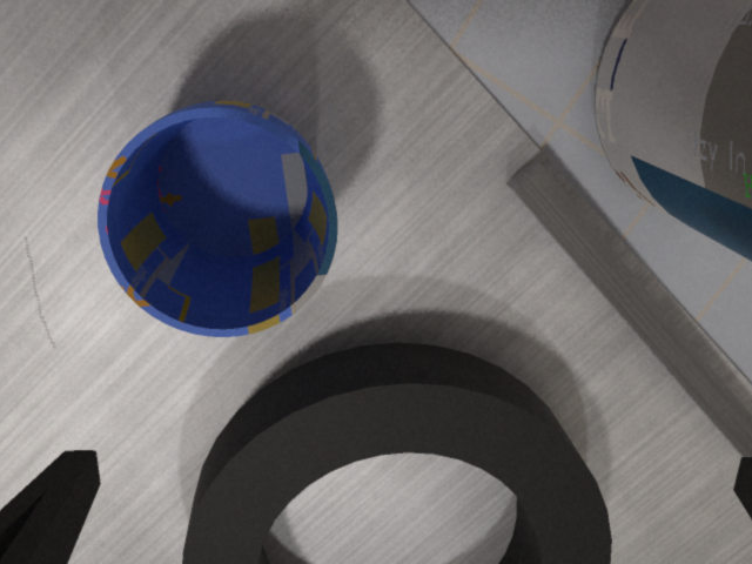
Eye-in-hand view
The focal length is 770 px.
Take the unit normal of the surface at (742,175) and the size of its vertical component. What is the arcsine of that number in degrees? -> 0
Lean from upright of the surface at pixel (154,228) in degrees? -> 8
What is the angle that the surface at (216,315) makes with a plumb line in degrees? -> 2
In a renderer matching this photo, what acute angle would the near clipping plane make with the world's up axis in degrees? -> 69
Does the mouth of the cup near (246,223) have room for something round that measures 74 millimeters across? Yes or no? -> No
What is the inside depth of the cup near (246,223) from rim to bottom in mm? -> 38
